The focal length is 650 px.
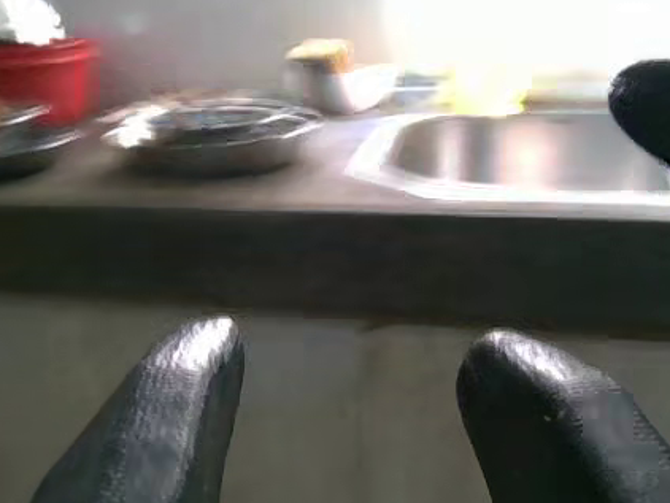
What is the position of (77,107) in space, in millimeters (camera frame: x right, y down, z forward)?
(-351, -196, 873)

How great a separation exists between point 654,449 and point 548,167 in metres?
0.894

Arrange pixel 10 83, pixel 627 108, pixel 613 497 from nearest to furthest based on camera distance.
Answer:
pixel 613 497, pixel 627 108, pixel 10 83

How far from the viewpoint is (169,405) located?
0.069m

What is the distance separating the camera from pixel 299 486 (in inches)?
22.77

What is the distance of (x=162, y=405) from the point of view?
0.069 metres

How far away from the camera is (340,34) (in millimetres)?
959

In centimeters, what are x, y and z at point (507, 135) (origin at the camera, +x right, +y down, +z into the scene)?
(23.4, -15.7, 90.1)

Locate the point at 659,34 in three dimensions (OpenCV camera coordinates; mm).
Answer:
(433, -290, 895)

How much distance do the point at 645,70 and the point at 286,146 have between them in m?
0.415

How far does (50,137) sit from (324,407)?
1.189 feet

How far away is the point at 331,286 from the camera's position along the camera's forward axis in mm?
477

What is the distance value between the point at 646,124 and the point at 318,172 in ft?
1.289

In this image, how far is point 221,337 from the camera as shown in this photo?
9.0 cm

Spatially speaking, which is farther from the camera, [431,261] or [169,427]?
[431,261]

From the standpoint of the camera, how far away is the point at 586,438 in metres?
0.068

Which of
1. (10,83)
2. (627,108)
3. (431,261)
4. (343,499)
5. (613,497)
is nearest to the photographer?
(613,497)

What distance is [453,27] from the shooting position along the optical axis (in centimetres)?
93.2

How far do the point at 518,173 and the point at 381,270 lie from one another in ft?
1.705

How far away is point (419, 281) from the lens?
463 millimetres

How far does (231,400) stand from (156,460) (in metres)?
0.027

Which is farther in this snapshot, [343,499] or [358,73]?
[358,73]
